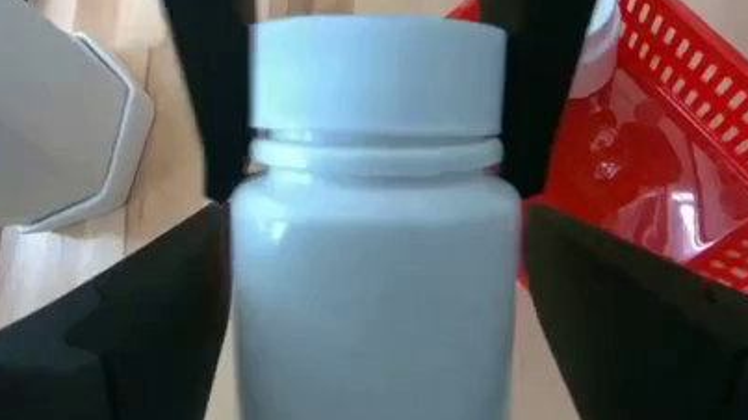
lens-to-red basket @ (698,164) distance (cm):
27
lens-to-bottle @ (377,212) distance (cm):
7
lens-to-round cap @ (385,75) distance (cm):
8
